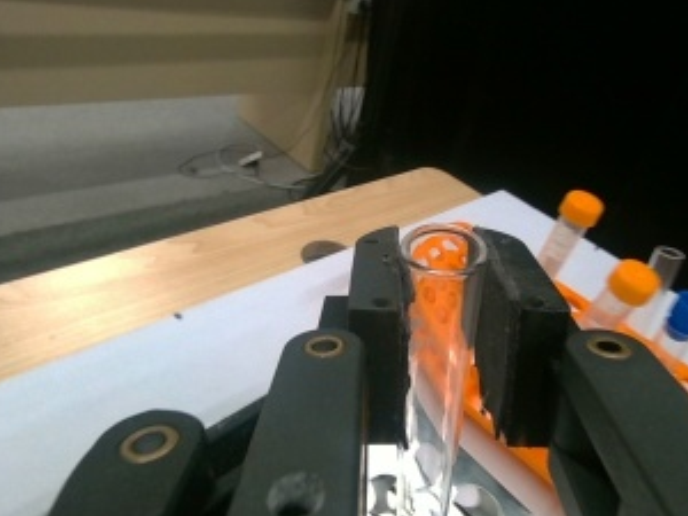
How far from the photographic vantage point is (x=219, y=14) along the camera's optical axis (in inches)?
56.45

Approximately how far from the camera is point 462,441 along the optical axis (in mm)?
287

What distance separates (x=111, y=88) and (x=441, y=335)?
151.6 centimetres

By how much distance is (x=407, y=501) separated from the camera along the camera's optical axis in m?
0.097

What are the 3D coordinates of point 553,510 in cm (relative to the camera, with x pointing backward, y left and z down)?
(-25.9, -11.4, 13.7)

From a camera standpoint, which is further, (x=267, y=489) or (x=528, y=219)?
(x=528, y=219)

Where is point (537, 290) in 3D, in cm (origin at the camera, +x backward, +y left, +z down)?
(-8.2, -3.3, 0.5)

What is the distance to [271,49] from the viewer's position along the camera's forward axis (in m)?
1.591

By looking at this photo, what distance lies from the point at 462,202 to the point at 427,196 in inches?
1.60

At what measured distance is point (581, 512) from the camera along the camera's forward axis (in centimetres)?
6.7

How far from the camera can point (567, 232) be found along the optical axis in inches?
11.09

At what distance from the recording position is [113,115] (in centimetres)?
208.3

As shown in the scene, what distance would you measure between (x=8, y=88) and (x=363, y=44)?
103.2cm

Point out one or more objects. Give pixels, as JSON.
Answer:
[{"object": "clear glass test tube", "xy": [441, 368]}]

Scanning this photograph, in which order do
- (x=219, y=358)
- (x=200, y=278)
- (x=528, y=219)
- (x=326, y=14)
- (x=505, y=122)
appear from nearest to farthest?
(x=219, y=358), (x=200, y=278), (x=528, y=219), (x=505, y=122), (x=326, y=14)

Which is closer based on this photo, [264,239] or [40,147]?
[264,239]

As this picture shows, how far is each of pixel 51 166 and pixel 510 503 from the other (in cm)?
187.8

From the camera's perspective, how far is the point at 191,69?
1.482m
